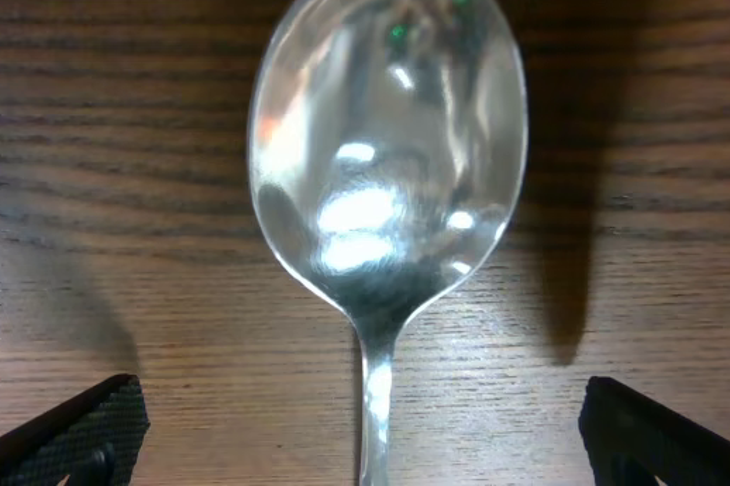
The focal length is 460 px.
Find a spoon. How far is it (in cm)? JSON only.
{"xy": [388, 113], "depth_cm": 6.9}
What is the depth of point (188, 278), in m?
0.090
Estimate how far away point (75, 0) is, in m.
0.066
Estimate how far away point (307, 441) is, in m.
0.114
